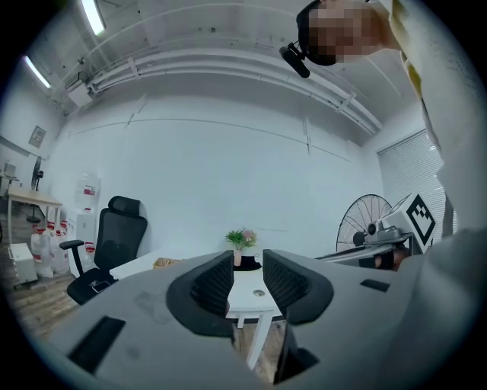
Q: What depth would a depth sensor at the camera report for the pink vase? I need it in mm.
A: approx. 842 mm
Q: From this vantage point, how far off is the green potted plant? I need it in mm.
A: approx. 855 mm
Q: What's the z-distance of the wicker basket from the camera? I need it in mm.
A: approx. 478 mm
